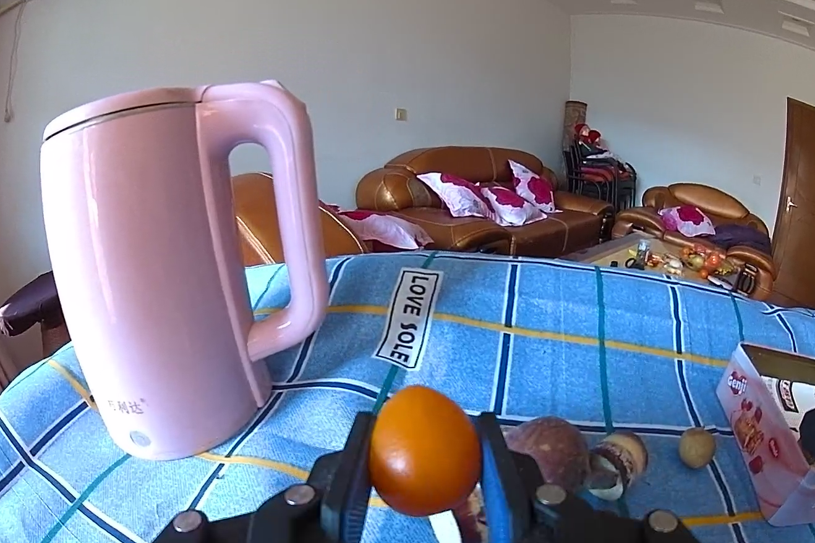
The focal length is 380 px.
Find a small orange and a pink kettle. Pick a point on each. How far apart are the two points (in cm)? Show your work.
Small orange: at (423, 461), depth ≈ 9.2 cm
Pink kettle: at (135, 168), depth ≈ 13.2 cm
Difference in the image plane ≈ 18.0 cm
Depth difference = 13.2 - 9.2 = 4.0 cm
Total distance = √(difference in the image plane² + depth difference²) = √(18.0² + 4.0²) = 18.4 cm
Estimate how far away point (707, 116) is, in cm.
266.6
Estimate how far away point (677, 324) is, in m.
0.282
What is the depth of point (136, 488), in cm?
16.4
